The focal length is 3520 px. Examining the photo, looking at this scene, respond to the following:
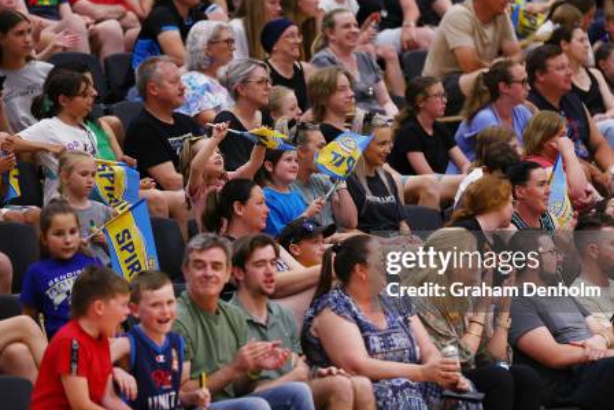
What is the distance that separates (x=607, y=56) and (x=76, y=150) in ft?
21.2

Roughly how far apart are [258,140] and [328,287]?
189cm

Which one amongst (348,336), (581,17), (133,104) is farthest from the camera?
(581,17)

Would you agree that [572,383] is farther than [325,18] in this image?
No

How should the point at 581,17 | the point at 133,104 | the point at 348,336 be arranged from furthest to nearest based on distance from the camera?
the point at 581,17 → the point at 133,104 → the point at 348,336

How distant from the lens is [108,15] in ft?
62.9

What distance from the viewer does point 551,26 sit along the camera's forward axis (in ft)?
68.6

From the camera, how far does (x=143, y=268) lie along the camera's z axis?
44.2ft

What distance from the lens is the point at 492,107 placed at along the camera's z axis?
18.0m

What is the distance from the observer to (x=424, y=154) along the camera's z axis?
1763cm

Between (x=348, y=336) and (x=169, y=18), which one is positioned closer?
(x=348, y=336)

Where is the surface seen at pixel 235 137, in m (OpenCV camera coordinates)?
(-0.33, -0.31, 16.00)

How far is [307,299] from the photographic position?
1349 cm

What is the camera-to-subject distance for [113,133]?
1587 cm

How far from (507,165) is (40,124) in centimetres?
212

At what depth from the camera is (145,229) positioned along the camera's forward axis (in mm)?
13589

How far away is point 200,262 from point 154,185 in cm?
329

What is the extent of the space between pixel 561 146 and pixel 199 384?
17.7 feet

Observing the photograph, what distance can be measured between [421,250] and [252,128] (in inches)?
102

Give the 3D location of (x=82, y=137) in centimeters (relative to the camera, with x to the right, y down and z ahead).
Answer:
(-97, -29, 1525)

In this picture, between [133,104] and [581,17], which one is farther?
[581,17]

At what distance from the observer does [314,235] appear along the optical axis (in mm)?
14392

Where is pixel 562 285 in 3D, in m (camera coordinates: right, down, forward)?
(1.04, 0.33, 14.38)
